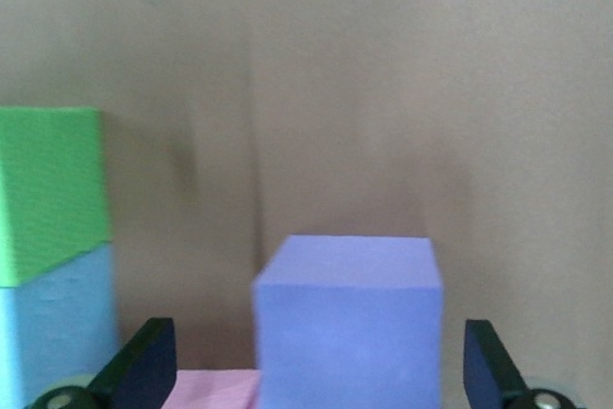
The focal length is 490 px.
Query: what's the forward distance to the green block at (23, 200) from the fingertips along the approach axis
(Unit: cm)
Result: 0.8
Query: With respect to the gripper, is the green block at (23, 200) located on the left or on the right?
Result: left
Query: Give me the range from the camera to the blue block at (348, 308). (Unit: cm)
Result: 14.5
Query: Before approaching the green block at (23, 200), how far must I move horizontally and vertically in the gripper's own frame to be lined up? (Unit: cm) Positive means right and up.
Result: (-10.3, 4.8)
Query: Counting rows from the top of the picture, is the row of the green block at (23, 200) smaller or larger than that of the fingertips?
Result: smaller
